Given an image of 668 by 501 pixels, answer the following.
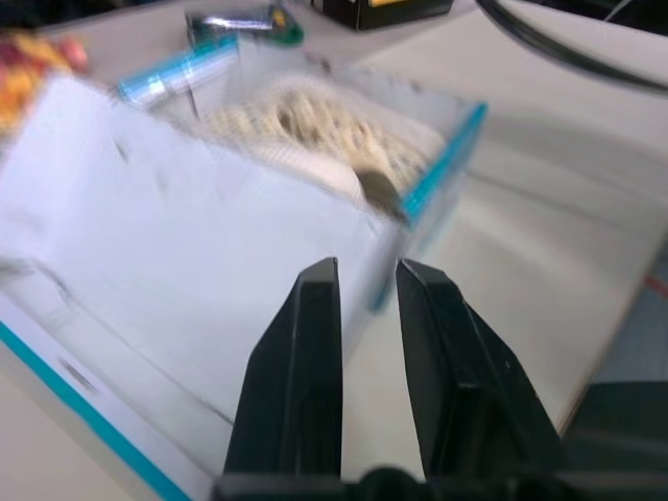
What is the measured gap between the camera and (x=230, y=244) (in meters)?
0.202

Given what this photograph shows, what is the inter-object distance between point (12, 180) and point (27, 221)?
0.028 metres

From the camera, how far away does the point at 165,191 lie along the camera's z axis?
0.218m

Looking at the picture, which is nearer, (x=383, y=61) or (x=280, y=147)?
(x=280, y=147)

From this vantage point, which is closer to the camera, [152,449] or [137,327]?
[152,449]

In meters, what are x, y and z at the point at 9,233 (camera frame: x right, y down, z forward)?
(-0.202, -0.011, 0.253)

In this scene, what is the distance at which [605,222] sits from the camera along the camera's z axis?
1.014 ft

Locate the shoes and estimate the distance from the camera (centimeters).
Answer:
[325, 129], 27.6 centimeters

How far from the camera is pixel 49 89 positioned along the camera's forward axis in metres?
0.245

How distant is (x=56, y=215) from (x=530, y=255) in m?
0.306

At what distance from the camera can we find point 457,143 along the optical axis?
22.6cm

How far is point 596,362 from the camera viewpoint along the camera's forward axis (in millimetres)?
233

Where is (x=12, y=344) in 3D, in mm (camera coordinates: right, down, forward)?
(-168, 49, 211)

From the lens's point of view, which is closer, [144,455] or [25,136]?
[144,455]

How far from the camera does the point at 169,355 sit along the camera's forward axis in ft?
0.712

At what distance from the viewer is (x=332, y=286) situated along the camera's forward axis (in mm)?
79

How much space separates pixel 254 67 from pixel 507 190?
22.6cm

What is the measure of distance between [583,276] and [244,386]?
10.92 inches

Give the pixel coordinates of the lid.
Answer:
(177, 261)
